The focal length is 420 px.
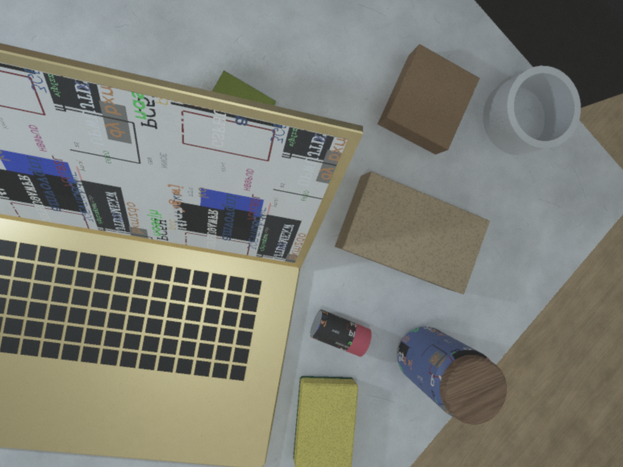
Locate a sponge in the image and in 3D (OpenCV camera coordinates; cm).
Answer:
(325,423), at (1.6, 20.9, 46.4)

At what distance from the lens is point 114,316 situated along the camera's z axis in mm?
439

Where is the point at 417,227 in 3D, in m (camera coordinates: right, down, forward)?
(0.115, -0.006, 0.460)

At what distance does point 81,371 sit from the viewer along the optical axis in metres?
0.44

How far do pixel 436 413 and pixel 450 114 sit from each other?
354mm

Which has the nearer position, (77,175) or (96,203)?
(77,175)

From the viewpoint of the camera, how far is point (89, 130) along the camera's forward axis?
0.31 m

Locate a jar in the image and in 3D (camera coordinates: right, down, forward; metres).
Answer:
(453, 375), at (0.129, 0.129, 0.384)

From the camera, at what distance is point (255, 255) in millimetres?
451

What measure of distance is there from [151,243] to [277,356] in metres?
0.18

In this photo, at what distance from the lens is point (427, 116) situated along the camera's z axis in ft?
1.54

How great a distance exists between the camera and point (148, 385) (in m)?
0.45

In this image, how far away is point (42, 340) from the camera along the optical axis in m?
0.43

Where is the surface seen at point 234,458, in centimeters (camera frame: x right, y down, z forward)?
(-8.4, 24.6, 46.2)

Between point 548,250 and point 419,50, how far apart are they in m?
0.29

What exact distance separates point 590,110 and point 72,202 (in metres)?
1.43

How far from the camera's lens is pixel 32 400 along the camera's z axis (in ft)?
1.41

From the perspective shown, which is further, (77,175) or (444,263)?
(444,263)

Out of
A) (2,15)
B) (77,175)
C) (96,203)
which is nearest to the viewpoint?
(77,175)

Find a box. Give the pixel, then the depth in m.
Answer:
[412, 232], 0.459 m
